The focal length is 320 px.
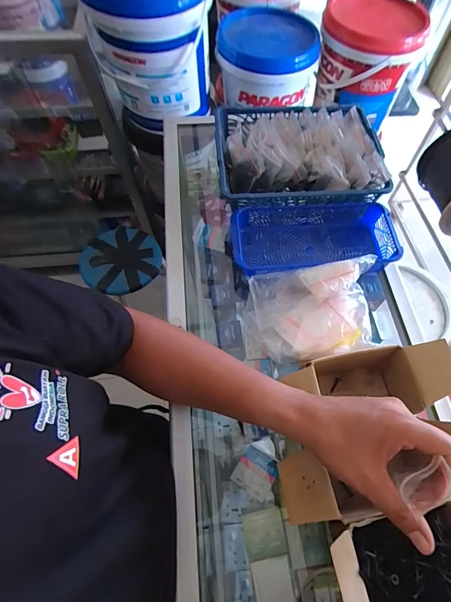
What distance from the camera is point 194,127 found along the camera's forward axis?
0.72 m

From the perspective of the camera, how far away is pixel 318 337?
0.45 metres

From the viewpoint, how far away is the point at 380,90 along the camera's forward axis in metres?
0.98

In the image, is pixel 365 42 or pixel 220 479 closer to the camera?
pixel 220 479

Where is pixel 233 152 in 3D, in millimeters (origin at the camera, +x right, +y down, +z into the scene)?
(18, -258, 569)

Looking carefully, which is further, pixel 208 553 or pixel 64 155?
pixel 64 155

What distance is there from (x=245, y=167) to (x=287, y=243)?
0.15m

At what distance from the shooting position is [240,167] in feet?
1.90

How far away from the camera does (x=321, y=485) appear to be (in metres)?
0.32

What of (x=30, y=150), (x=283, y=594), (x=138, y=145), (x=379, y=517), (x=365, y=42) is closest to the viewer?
(x=379, y=517)

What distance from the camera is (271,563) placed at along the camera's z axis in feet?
1.50

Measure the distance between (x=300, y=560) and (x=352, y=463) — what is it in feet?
1.03

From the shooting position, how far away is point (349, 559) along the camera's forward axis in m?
0.28

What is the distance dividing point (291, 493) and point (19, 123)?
1412mm

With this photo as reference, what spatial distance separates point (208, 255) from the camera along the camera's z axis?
737 millimetres

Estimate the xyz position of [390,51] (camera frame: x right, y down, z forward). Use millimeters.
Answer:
(481, -719, 898)

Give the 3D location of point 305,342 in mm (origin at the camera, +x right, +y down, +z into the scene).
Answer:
(118, 60, 450)

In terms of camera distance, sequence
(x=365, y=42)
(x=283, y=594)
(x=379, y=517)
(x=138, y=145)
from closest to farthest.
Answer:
(x=379, y=517) < (x=283, y=594) < (x=365, y=42) < (x=138, y=145)

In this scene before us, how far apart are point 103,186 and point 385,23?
123.9 cm

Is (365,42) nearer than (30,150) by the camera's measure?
Yes

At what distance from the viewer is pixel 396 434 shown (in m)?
0.25

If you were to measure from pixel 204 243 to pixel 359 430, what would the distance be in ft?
1.77

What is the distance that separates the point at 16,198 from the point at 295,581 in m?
1.81
